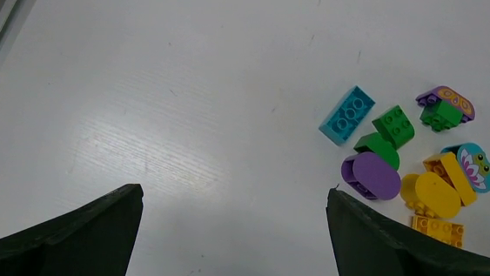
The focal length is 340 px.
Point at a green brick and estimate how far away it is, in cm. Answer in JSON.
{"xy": [372, 142], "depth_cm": 38.2}
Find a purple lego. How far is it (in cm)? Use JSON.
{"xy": [365, 171], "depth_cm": 37.6}
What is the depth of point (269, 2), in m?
0.415
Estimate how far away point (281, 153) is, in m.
0.394
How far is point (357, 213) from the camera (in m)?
0.109
